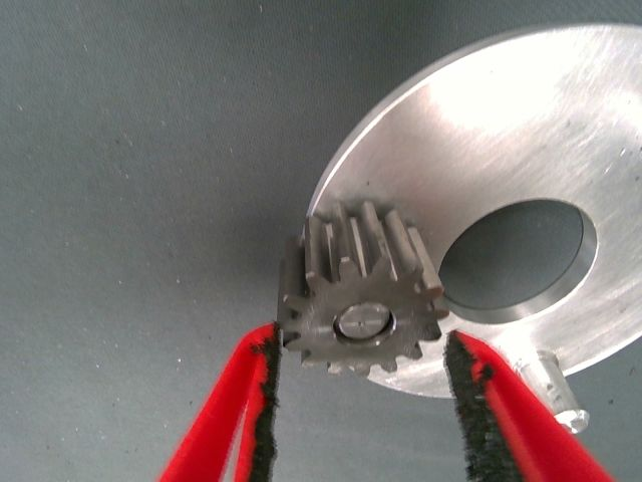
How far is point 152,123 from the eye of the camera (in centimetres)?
9.6

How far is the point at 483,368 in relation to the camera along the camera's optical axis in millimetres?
78

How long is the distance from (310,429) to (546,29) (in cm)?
17.1

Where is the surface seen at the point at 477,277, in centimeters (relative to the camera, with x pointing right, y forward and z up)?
(5.2, 13.5, -1.1)

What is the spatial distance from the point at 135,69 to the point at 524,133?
0.096 m

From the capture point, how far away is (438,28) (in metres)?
0.089

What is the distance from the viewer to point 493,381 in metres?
0.075

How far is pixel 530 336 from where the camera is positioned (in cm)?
14.7

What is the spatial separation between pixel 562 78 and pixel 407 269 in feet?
0.198

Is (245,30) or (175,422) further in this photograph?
(175,422)

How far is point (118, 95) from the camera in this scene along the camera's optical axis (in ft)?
0.301

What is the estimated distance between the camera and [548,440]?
6.2 cm

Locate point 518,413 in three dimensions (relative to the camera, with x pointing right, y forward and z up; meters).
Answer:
(0.033, 0.068, -0.029)

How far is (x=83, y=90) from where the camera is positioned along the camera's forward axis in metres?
0.091

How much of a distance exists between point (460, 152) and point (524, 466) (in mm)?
71

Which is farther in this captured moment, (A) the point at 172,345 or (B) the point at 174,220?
(A) the point at 172,345

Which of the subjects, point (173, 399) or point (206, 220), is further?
point (173, 399)
